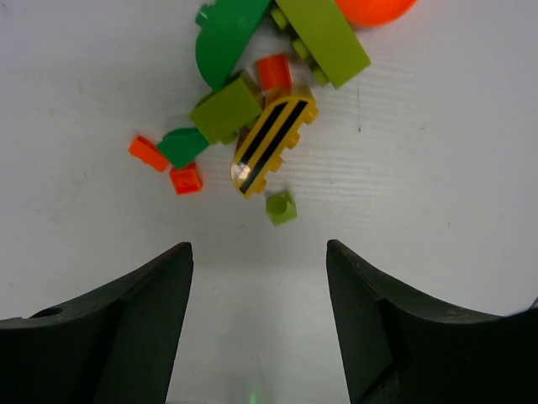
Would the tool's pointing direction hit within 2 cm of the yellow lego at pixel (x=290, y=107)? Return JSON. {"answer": false}
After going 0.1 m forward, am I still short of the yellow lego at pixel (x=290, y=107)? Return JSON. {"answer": false}
